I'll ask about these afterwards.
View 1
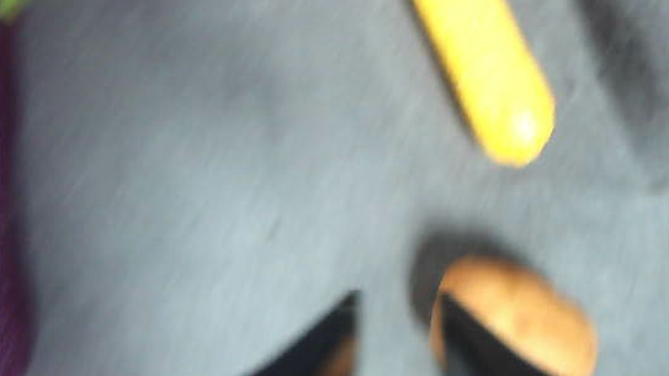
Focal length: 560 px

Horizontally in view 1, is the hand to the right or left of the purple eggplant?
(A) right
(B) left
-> (A)
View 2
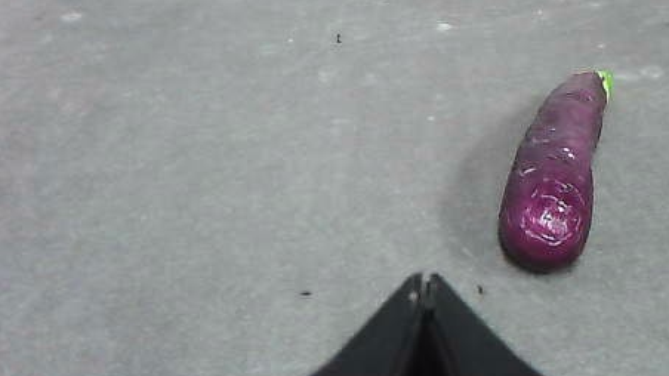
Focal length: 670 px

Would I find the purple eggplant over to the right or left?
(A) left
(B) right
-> (B)
